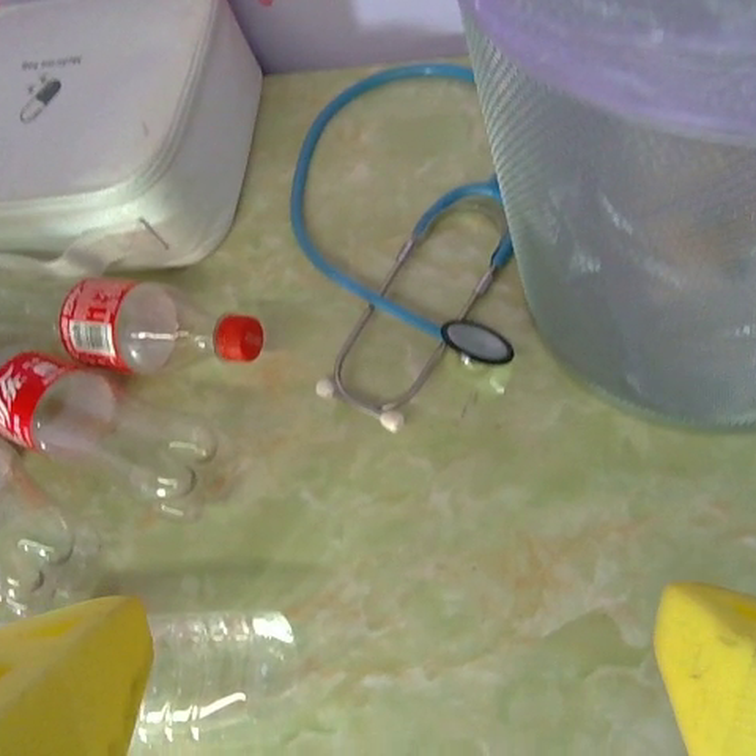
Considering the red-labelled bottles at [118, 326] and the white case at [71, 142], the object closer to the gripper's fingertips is the red-labelled bottles.
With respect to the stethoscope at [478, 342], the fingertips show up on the left side of the frame.
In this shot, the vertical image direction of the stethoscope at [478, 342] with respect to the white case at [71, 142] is down.
